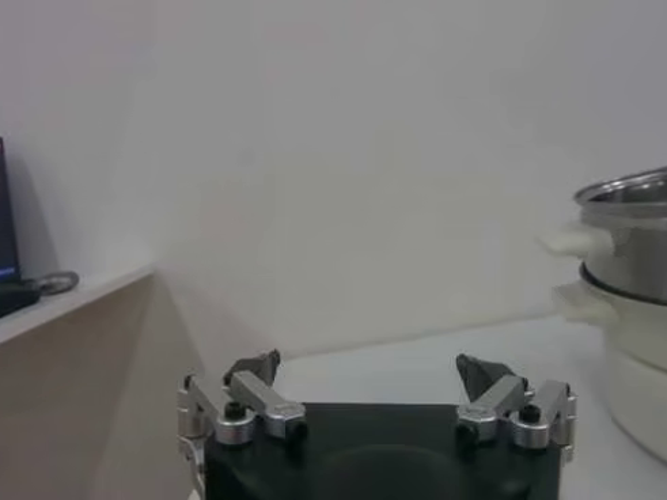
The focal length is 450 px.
Comparing pixel (94,256) with pixel (565,23), the object at greater depth is pixel (94,256).
Depth comparison of pixel (200,21) and pixel (44,271): the farther is pixel (44,271).
The image puts pixel (45,286) at a depth of 62.3 cm.
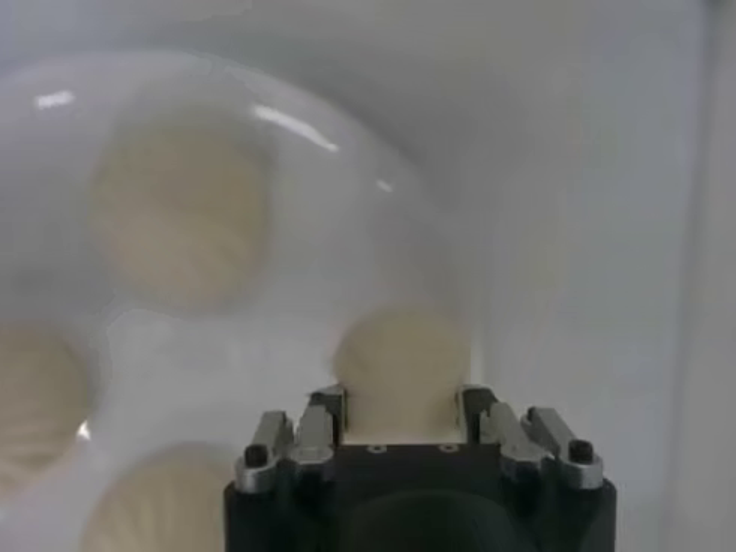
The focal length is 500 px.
Depth comparison of pixel (189,233) and pixel (475,255): the farther is pixel (475,255).
The image puts pixel (42,530) at a depth of 24.2 cm.
